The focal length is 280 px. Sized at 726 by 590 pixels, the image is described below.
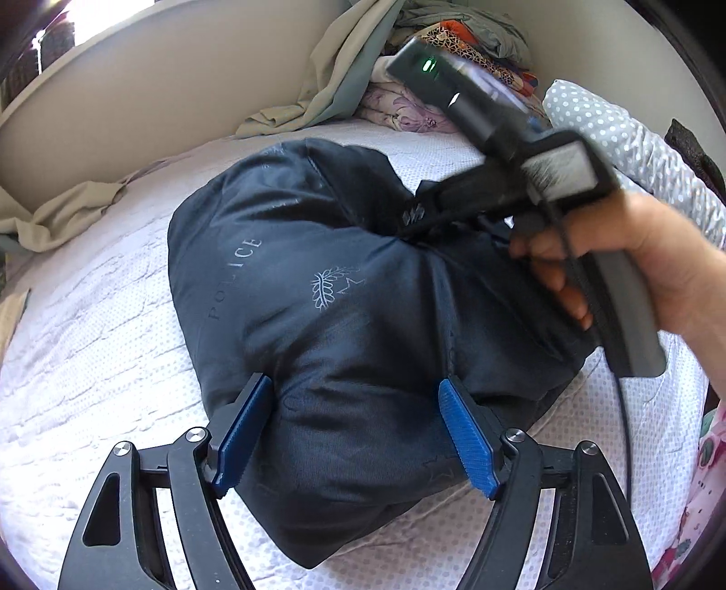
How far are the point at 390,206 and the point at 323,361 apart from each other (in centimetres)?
15.8

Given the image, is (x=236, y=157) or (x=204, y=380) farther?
(x=236, y=157)

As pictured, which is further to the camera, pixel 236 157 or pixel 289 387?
pixel 236 157

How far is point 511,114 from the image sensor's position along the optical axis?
81 millimetres

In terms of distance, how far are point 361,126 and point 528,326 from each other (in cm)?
67.0

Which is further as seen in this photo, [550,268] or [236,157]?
[236,157]

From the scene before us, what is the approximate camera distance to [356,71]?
512 millimetres

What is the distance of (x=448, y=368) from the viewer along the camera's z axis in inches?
4.89

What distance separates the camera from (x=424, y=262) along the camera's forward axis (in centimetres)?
14.2

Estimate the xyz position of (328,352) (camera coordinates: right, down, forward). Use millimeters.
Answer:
(-11, 18, 116)

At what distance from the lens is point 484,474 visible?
0.211 feet

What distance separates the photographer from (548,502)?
4.60 inches

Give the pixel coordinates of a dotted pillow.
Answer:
[635,145]

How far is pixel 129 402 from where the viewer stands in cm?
18.4

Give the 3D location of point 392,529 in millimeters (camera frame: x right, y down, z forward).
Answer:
(23, 131, 127)

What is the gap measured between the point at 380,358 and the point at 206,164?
0.654m

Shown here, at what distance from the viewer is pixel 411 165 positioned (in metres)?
0.406

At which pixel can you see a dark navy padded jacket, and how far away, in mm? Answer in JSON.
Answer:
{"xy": [318, 282], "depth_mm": 133}

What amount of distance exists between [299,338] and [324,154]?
17.4 centimetres
